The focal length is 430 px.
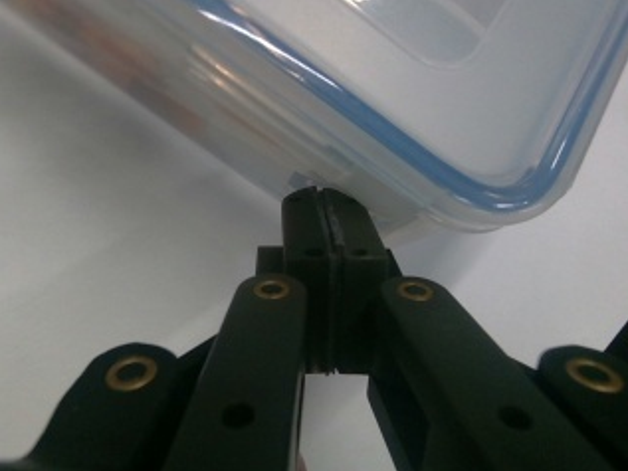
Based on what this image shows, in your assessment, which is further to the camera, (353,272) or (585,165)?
(585,165)

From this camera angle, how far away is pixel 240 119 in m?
0.102

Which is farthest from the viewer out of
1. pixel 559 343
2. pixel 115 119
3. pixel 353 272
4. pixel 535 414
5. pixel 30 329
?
pixel 559 343

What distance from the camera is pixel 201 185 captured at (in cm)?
13.3

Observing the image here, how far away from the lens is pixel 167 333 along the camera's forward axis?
12.0 cm

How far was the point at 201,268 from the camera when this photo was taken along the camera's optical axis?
4.98 inches

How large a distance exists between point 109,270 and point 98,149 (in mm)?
38

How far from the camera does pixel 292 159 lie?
0.108m

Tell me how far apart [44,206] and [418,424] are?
11.3cm

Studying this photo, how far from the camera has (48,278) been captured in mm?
114

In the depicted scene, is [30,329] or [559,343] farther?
[559,343]

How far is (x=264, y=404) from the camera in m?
0.053

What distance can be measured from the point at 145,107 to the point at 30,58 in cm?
3.8

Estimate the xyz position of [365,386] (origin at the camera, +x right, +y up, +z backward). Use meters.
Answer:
(0.015, -0.046, -0.131)

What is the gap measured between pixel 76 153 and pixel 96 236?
2.7cm

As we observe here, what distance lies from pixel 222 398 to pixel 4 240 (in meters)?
0.097

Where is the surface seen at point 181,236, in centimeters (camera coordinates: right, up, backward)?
(-4.0, 0.0, -12.7)

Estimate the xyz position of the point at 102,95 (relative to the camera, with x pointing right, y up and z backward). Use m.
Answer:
(-0.067, 0.044, -0.131)

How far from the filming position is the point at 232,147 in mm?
128

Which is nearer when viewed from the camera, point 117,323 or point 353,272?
point 353,272

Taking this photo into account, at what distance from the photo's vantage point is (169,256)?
0.410 feet

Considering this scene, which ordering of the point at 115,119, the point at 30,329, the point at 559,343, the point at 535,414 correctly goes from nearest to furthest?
the point at 535,414
the point at 30,329
the point at 115,119
the point at 559,343

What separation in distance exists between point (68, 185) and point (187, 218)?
3.6 cm
